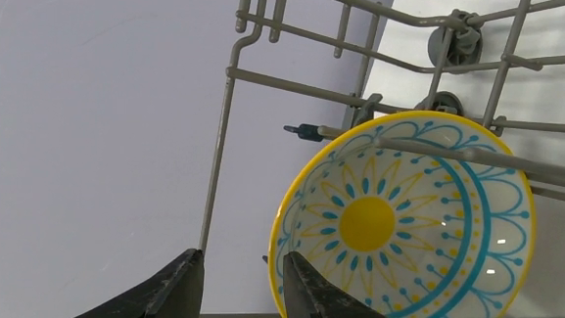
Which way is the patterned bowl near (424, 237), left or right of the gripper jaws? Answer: Pretty sure it's right.
